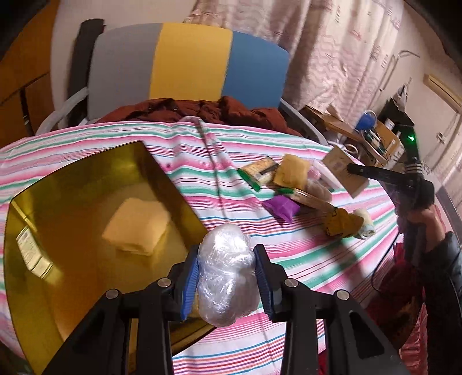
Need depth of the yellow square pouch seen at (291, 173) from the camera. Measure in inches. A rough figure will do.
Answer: 12 in
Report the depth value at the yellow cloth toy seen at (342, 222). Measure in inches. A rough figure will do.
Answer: 11 in
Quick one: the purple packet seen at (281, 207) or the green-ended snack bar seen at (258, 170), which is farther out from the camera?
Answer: The green-ended snack bar
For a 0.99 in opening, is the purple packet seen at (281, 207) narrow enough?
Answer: No
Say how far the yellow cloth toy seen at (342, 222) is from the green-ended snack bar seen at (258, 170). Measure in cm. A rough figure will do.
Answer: 19 cm
